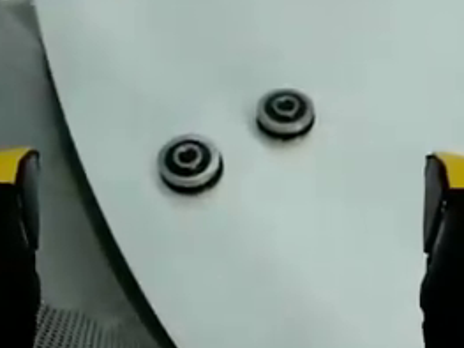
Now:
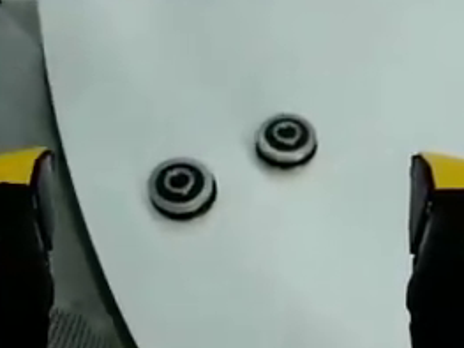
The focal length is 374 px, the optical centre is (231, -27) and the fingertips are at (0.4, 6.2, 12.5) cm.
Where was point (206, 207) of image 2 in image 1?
[214, 181]
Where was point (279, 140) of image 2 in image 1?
[279, 113]
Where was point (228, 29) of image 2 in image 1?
[221, 13]
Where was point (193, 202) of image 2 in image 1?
[201, 176]
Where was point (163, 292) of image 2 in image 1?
[178, 264]
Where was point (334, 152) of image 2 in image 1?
[330, 122]
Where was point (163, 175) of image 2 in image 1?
[172, 152]
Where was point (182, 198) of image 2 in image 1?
[191, 172]
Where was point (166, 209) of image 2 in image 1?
[176, 183]
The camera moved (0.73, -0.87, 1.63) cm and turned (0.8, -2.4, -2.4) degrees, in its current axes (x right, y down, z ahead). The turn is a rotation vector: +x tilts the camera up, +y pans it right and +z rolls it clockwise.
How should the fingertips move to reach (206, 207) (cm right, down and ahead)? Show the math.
In image 1: (214, 181)
Lens distortion: too large to triangulate
Estimated depth ≈ 20.2 cm
Right of the camera ≈ -1.6 cm
Down from the camera ≈ 14.7 cm
From the fingertips = (right, down, depth) - fingertips = (-1.6, 14.7, 20.2) - (0.4, 6.2, 12.5) = (-2.0, 8.5, 7.7) cm
Between the fingers? no
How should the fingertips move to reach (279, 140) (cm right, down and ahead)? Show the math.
In image 1: (279, 113)
Lens distortion: too large to triangulate
Estimated depth ≈ 23.5 cm
Right of the camera ≈ 3.3 cm
Down from the camera ≈ 11.3 cm
From the fingertips = (right, down, depth) - fingertips = (3.3, 11.3, 23.5) - (0.4, 6.2, 12.5) = (2.9, 5.1, 11.0) cm
Between the fingers? no
